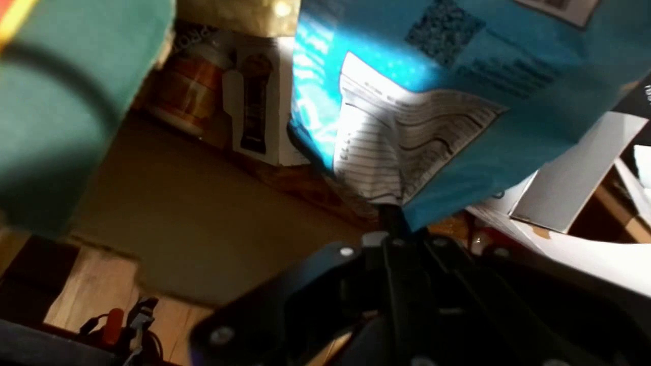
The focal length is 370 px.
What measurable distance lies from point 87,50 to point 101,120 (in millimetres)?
18

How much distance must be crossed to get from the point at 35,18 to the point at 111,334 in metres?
0.474

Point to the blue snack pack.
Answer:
(447, 112)

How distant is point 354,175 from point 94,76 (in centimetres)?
9.6

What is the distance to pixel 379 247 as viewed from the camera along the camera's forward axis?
0.127 meters

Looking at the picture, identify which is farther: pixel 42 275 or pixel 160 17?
pixel 42 275

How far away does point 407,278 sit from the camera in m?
0.099

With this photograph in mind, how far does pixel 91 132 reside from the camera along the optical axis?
102 mm

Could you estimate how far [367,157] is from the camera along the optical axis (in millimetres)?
151

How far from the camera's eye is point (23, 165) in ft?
0.318

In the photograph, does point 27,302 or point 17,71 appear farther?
point 27,302

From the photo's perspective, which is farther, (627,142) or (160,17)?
(627,142)

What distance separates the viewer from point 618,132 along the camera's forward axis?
21.9cm

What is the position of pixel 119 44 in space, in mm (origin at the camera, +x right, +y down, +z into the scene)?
(-55, -37, 99)

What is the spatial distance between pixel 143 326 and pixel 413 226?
0.485 metres

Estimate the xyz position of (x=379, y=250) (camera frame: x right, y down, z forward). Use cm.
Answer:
(1.7, 2.3, 12.5)

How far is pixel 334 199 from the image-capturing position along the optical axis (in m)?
0.342

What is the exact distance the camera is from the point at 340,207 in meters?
0.346
